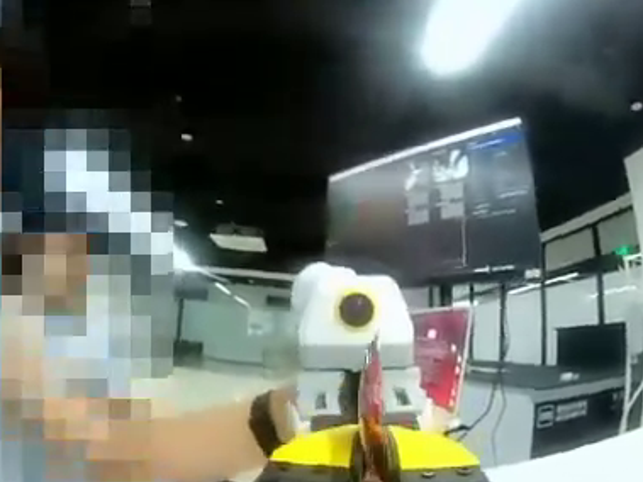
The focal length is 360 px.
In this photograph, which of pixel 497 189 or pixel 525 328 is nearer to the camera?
pixel 497 189

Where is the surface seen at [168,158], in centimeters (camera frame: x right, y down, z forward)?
(-150.7, -80.3, 323.5)

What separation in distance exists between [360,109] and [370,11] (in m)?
0.85

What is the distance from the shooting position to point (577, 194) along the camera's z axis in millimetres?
2812

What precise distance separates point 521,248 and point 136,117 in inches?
118.40

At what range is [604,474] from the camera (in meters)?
0.44

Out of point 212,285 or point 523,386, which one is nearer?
point 523,386

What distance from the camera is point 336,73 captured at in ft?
6.95

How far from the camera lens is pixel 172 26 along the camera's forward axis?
69.80 inches

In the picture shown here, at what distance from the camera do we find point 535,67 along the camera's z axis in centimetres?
166.5

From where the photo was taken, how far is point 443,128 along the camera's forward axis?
7.976 feet

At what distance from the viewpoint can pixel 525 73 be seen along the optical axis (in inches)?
68.73

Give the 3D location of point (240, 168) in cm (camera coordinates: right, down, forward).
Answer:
(-78.9, -68.7, 334.5)

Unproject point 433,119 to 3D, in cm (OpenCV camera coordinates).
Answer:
(77.4, -87.6, 237.3)

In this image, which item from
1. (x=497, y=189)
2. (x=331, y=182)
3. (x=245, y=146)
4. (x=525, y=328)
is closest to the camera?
(x=497, y=189)

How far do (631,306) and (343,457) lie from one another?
2701 mm

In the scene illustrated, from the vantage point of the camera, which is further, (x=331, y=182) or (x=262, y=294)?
(x=262, y=294)

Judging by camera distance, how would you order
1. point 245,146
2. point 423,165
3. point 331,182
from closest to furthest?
point 423,165 → point 331,182 → point 245,146

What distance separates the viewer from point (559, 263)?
3647 mm

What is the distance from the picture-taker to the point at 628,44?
122.9cm

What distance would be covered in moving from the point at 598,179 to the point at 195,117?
138.11 inches

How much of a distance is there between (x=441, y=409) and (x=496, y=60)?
1926 millimetres

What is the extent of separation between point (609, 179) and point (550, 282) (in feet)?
5.65
